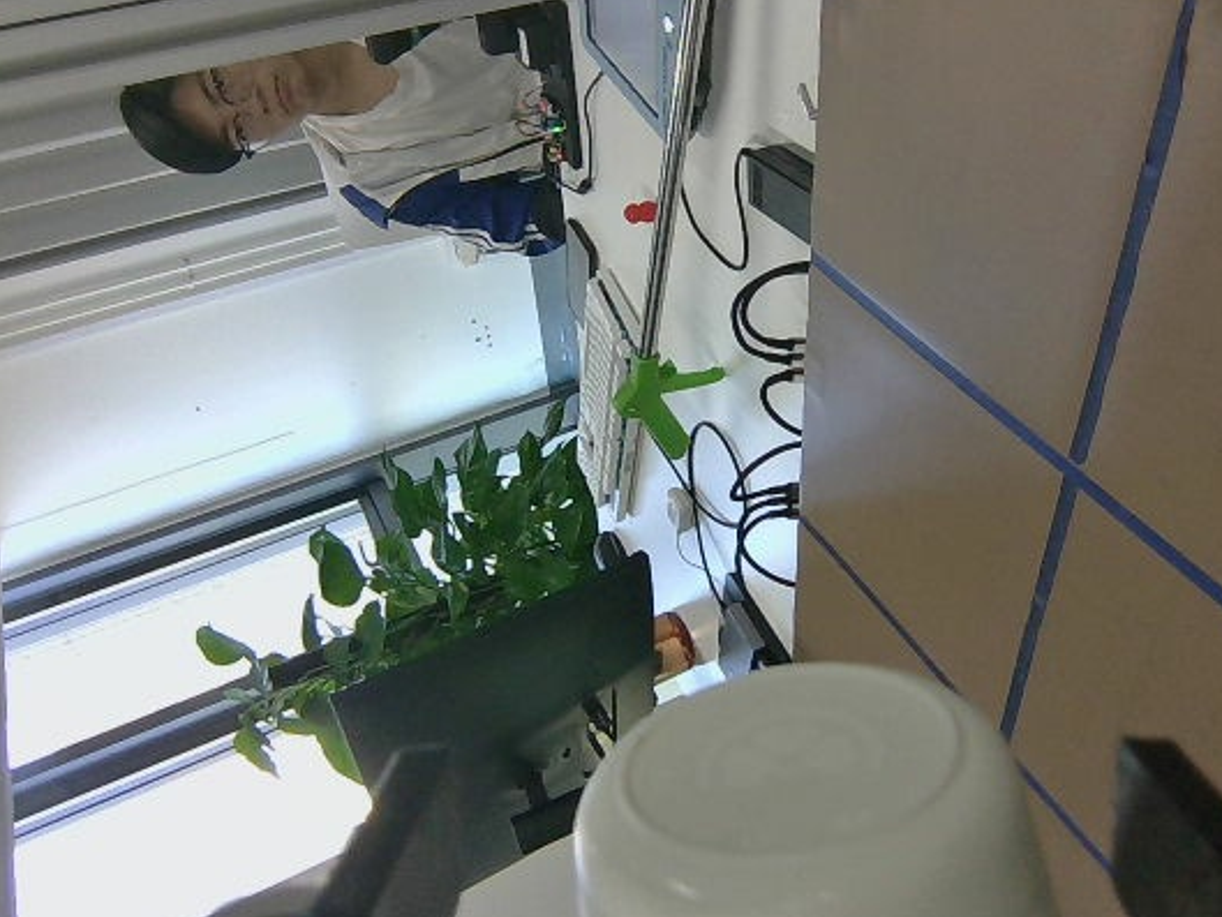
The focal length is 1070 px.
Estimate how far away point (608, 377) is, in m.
1.336
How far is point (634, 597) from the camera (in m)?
1.076
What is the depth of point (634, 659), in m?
1.134
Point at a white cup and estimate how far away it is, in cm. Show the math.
Position in the image: (800, 795)
Edge pixels: (583, 798), (1024, 798)
Size in the image = 1024 - 583 = 441 px
Physical size ~ 5.5 cm
Distance = focal length * physical size / size in the image = 1070 * 5.5 / 441 = 13.3 cm
